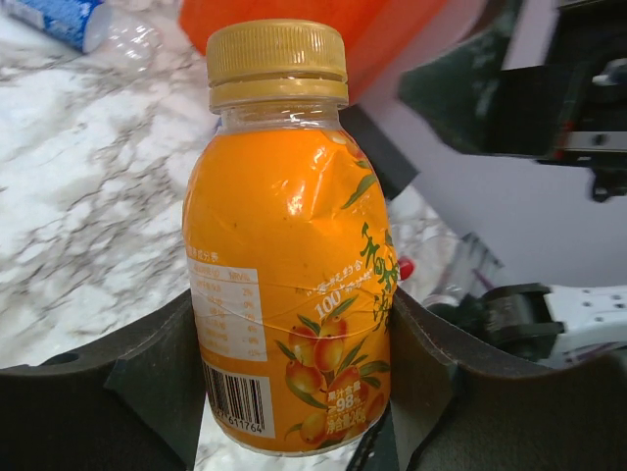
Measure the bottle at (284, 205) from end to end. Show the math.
Real span ~ 11.2 cm
Edge pixels: (260, 21), (317, 452)
Apparent span = sqrt((317 - 260)**2 + (452 - 21)**2) = 435 px
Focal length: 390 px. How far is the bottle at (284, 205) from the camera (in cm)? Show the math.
Depth = focal length * real span / apparent span = 390 * 11.2 / 435 = 10.0 cm
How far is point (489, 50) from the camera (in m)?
0.198
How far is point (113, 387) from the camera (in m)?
0.070
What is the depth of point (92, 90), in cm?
40.5
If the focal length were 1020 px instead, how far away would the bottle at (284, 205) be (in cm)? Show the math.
Depth = focal length * real span / apparent span = 1020 * 11.2 / 435 = 26.3 cm
